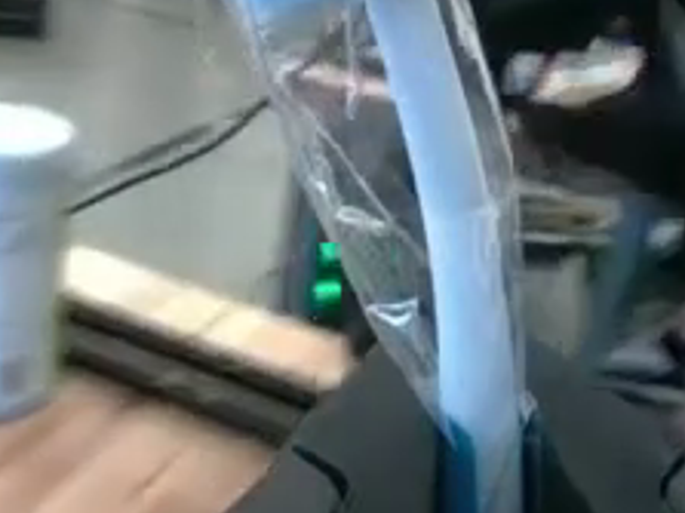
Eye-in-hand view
The distance from the camera to pixel x=631, y=41 is 31.1 cm.
In this photo, of pixel x=459, y=262 and pixel x=210, y=431, the one closer to the camera is pixel x=459, y=262.
Along the camera's viewing axis, pixel x=234, y=419 is 79.9 cm out.
